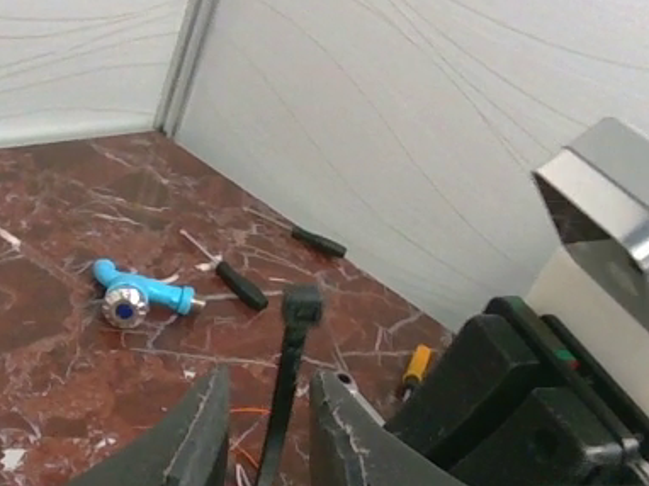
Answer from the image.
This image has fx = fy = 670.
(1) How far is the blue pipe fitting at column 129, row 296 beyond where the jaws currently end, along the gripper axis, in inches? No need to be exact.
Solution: 11 in from the fingertips.
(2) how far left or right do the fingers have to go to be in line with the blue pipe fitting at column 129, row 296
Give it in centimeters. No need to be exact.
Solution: Should be 11 cm to the left.
